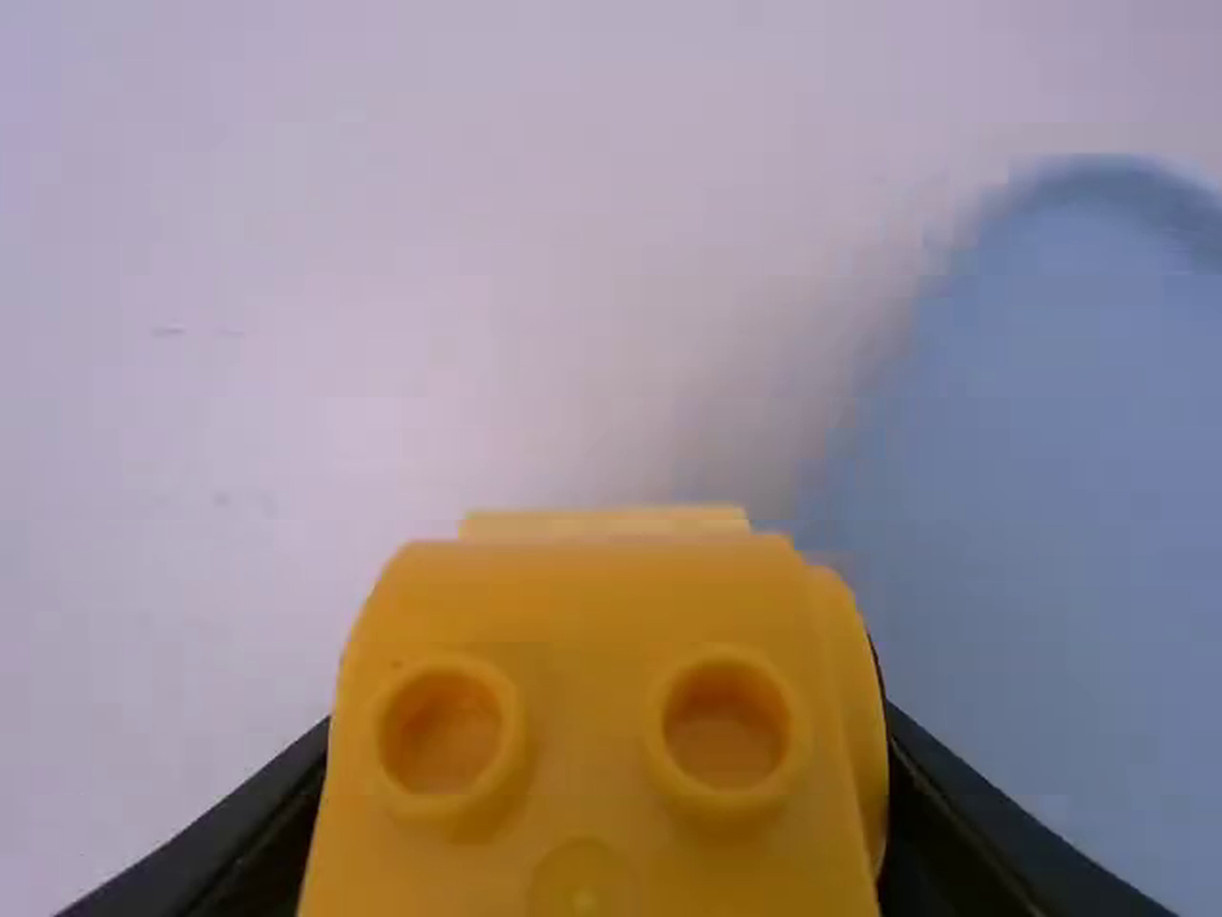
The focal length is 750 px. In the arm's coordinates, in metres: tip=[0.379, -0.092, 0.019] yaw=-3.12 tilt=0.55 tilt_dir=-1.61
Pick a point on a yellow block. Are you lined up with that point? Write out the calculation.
Yellow block: at (594, 824)
Spot straight below the gripper: (618, 742)
Gap right in the image: about -0.003 m
Gap up in the image: about 0.004 m
Image right, in the arm's axes = (cos(yaw), sin(yaw)) = (cos(-3.12), sin(-3.12)) = (-1.000, -0.022)
Image up, in the arm's axes = (-sin(yaw), cos(yaw)) = (0.022, -1.000)
Move = gap right * image right + gap up * image up = -0.003 * (-1.000, -0.022) + 0.004 * (0.022, -1.000) = (0.003, -0.004) m
Goal = tip + move = (0.379, -0.092) + (0.003, -0.004) = (0.382, -0.096) m
Distance to move = sqrt(0.003^2 + (-0.004)^2) = 0.005 m
Lined up (within 0.02 m)? 0.005 < 0.02, so yes
